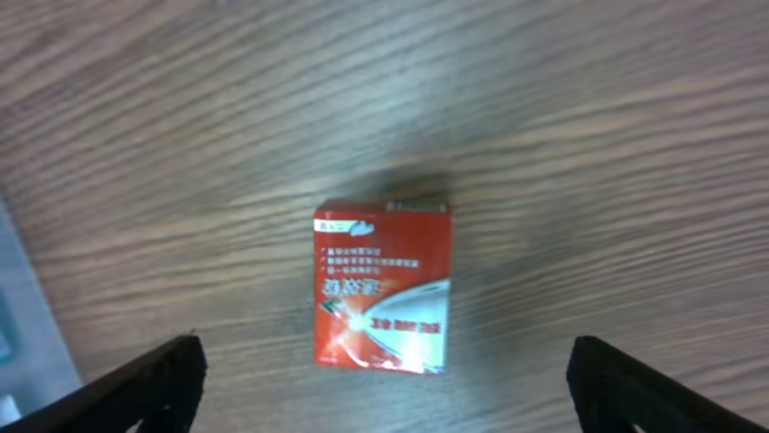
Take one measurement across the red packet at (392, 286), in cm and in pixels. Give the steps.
Actual size ~ 6.3 cm
Edge pixels: (315, 284), (448, 289)
Apparent size = sqrt((448 - 315)**2 + (289 - 284)**2) = 133 px
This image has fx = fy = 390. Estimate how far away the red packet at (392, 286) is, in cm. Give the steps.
Depth = focal length * actual size / apparent size = 390 * 6.3 / 133 = 18.5 cm
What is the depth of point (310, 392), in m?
0.25
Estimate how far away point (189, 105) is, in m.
0.22
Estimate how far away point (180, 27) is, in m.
0.21
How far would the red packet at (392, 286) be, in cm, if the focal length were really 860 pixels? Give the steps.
Depth = focal length * actual size / apparent size = 860 * 6.3 / 133 = 40.7 cm
